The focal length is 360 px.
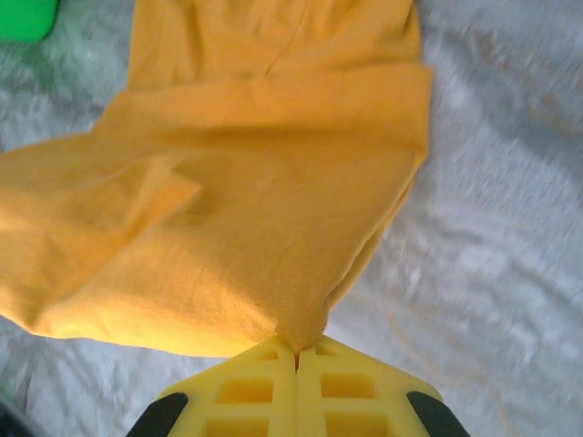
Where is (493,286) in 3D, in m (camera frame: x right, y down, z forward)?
(0.107, 0.036, 0.188)

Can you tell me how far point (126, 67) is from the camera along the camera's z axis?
13.50 inches

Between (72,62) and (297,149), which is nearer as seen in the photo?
(297,149)

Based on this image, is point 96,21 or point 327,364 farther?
point 96,21

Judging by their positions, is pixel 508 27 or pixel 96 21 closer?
pixel 508 27

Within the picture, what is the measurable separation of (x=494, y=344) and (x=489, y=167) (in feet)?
0.310

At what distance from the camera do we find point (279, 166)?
22.4cm

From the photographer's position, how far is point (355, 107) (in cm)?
21.7

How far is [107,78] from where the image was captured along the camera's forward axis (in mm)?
355

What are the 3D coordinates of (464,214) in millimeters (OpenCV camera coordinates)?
(95, -3, 197)

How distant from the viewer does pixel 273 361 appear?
7.5 centimetres

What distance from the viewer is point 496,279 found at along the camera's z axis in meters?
0.187

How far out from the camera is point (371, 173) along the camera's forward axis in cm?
19.8

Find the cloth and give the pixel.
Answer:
[246, 228]

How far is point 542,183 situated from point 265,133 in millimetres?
165

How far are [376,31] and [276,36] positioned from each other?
7.5 centimetres

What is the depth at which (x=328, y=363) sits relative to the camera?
0.074 metres

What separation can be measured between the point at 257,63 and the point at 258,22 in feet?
0.107
